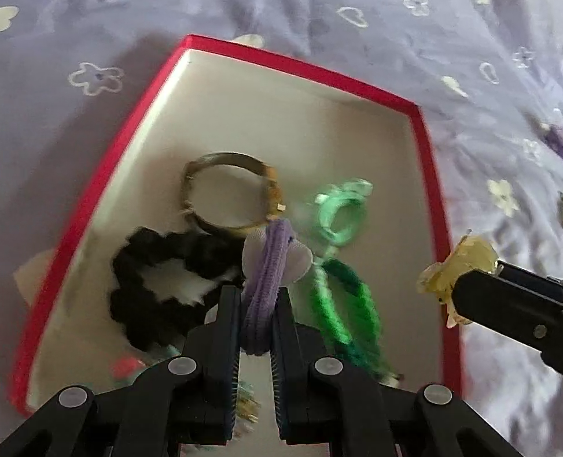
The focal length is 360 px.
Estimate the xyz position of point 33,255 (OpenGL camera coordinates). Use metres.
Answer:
(-0.128, -0.016, -0.153)

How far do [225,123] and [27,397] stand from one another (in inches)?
8.44

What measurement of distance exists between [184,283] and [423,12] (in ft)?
1.57

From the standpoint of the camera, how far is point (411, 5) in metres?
0.40

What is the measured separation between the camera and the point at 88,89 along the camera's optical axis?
8.42 inches

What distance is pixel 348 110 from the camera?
29.3 cm

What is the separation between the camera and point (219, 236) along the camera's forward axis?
0.623 ft

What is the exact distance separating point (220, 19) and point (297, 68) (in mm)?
103

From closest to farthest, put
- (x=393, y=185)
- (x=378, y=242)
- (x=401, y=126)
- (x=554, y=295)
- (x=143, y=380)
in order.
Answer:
(x=143, y=380) → (x=554, y=295) → (x=378, y=242) → (x=393, y=185) → (x=401, y=126)

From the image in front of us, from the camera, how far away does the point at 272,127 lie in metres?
0.26

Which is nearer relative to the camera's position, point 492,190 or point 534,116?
point 492,190

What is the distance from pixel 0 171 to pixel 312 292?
19.8 cm

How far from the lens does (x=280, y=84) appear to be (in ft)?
0.93

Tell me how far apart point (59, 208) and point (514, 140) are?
0.47 metres

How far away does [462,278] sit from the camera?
0.13 m

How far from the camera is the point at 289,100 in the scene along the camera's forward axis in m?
0.28

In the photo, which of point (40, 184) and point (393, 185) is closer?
point (40, 184)

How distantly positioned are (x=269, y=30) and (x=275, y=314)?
30.4cm

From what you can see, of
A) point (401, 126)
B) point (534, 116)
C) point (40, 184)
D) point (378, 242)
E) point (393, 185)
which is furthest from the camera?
point (534, 116)

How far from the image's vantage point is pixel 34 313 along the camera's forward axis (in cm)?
12.5

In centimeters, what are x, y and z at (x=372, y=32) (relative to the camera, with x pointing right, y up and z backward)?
(10.7, 21.9, -35.2)

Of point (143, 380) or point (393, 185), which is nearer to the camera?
point (143, 380)

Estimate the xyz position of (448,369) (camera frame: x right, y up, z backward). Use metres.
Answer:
(0.097, -0.081, -0.178)
